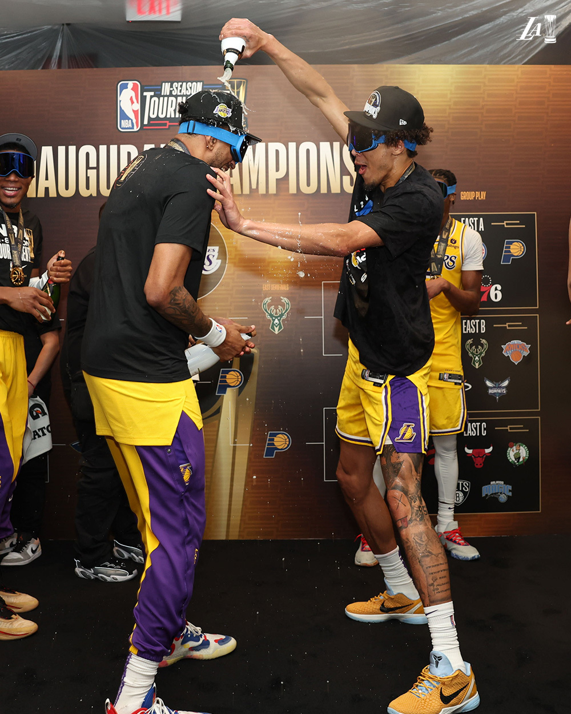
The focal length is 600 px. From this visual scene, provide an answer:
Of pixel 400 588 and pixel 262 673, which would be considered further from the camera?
pixel 400 588

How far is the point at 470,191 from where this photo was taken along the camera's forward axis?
3.38m

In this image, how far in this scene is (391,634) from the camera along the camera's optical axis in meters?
2.40

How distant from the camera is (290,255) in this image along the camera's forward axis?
3404 millimetres

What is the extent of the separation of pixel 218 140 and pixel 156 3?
78.4 inches

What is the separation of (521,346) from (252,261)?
5.24 feet

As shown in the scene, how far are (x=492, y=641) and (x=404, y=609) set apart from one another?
1.15ft

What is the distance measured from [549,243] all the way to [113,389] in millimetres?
2677

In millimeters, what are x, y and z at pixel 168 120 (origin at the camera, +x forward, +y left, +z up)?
(3324, 643, 1304)

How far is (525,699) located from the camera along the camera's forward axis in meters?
1.97

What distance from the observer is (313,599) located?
271 cm

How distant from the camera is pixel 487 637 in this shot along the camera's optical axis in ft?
7.73

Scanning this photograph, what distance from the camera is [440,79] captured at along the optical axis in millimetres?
3324

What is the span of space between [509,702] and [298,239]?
165cm

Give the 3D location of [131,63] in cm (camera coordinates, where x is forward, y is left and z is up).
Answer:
(341, 87, 166)

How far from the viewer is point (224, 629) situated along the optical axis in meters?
2.44

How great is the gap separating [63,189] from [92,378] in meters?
1.95

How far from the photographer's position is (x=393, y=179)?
2.23 metres

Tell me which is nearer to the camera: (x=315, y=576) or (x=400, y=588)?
(x=400, y=588)

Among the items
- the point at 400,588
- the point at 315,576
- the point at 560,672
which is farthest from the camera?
the point at 315,576

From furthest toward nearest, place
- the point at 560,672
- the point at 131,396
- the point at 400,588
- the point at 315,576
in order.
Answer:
1. the point at 315,576
2. the point at 400,588
3. the point at 560,672
4. the point at 131,396

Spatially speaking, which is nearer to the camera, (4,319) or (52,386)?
(4,319)

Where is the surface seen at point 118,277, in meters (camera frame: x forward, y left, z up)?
(1.77, 0.49, 0.23)
